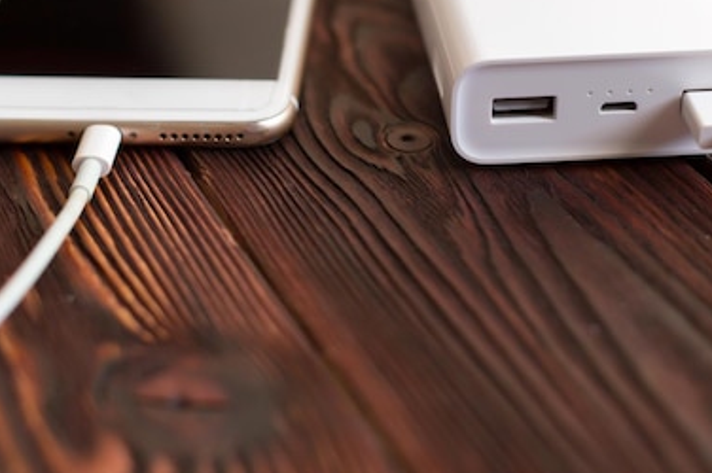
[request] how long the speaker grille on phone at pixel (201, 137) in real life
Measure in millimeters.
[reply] Approximately 18 mm.
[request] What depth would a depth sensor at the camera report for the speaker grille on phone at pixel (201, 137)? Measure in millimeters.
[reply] It's 396 mm away.
